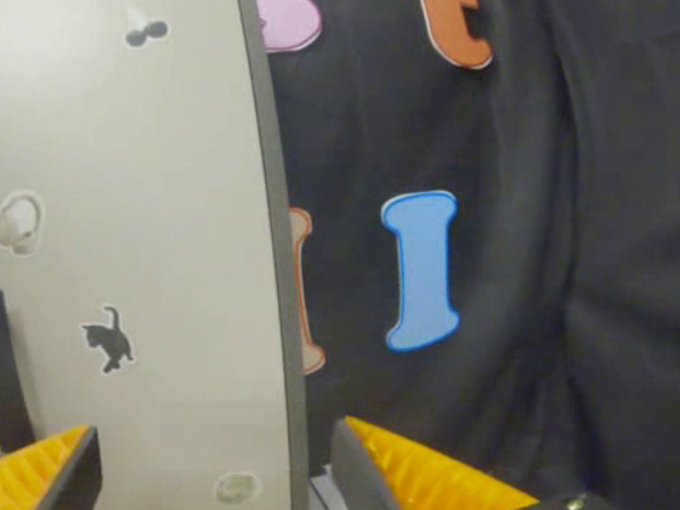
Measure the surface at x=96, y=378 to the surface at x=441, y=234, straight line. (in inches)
25.5 inches
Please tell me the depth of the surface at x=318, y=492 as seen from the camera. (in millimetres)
523 millimetres
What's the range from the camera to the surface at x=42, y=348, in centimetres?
28.8 centimetres
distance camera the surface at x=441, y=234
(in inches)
32.3 inches
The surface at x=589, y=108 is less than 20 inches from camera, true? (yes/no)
no
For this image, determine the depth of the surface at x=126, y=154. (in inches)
12.2 inches
